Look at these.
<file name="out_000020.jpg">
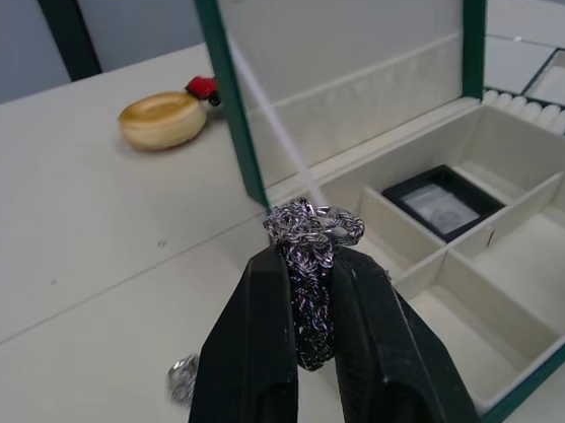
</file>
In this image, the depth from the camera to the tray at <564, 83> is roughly 482 millimetres.
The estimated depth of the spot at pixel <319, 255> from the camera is 88 millimetres.
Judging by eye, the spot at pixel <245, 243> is 322 millimetres from the camera.
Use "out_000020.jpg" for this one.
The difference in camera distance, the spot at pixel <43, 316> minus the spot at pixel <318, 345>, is 194 millimetres.
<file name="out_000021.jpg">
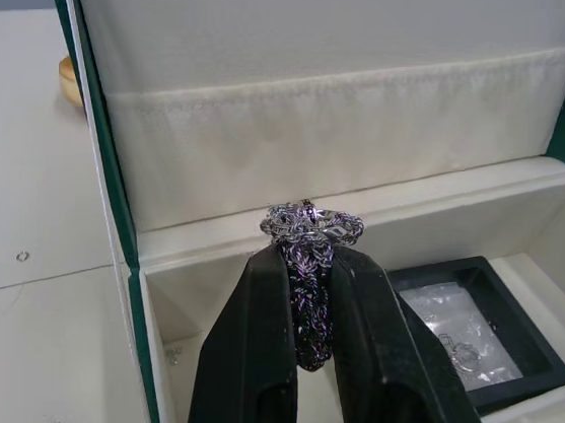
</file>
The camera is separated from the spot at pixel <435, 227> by 186 millimetres.
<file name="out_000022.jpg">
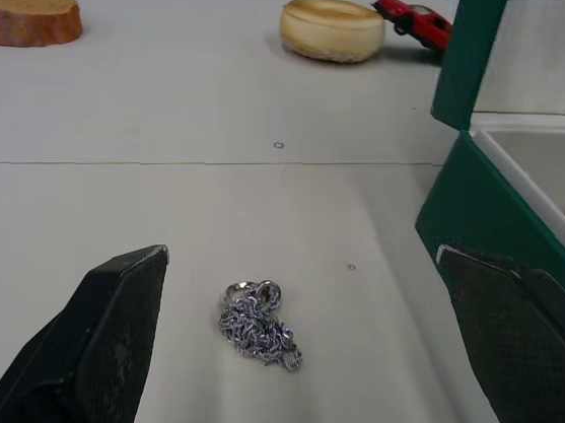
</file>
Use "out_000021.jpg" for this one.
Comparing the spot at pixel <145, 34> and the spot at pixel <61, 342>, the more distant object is the spot at pixel <61, 342>.
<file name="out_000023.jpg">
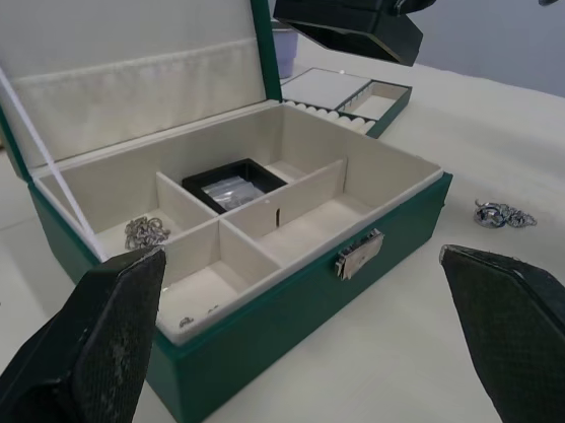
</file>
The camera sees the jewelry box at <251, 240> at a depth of 239 millimetres.
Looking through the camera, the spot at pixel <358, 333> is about 232 millimetres away.
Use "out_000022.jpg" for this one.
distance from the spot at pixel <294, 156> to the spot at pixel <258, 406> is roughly 148 millimetres
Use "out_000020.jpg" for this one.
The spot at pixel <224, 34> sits 215 millimetres from the camera.
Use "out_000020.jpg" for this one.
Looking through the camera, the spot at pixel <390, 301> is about 71 millimetres away.
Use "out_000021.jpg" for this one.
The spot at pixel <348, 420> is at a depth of 71 millimetres.
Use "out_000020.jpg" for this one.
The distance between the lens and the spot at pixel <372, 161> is 299 millimetres.
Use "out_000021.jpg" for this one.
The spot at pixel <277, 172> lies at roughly 169 millimetres from the camera.
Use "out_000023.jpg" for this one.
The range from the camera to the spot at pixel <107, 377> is 64 millimetres.
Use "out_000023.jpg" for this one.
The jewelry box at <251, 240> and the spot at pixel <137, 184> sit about 108 millimetres from each other.
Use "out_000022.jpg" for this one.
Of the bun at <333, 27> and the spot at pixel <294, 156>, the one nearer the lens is the spot at pixel <294, 156>.
